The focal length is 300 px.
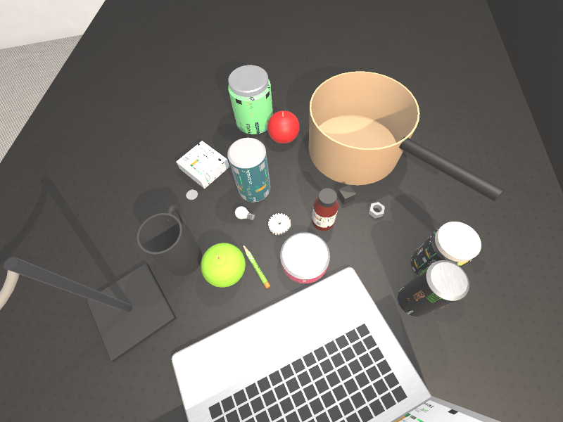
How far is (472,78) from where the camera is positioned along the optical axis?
2.463 feet

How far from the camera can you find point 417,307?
1.477 feet

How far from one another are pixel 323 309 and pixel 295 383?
116mm

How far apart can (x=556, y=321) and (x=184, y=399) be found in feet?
1.934

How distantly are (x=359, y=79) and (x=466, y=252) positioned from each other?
39.5 centimetres

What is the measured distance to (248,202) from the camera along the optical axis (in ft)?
1.998

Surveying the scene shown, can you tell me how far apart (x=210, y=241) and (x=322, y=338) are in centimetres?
26.2

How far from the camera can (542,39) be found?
728mm

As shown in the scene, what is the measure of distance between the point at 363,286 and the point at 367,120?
0.385 metres

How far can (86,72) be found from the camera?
818 millimetres

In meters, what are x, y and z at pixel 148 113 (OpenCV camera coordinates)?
(-0.324, -0.236, 0.736)

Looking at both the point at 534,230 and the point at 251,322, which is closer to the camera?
the point at 251,322

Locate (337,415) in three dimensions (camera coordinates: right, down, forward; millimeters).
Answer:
(79, 287, 426)

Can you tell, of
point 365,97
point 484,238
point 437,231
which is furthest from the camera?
point 365,97

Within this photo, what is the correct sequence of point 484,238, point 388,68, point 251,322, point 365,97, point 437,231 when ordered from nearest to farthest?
point 437,231, point 251,322, point 484,238, point 365,97, point 388,68

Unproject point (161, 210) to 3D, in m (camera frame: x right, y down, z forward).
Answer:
(-0.240, -0.001, 0.608)

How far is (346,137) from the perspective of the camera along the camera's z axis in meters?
0.673

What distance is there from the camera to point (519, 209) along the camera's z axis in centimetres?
57.8

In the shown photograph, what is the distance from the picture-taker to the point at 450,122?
0.687 m

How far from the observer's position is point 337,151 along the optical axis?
1.784ft

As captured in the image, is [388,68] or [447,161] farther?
[388,68]

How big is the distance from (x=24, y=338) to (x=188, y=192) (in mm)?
364

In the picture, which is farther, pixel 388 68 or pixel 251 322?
pixel 388 68
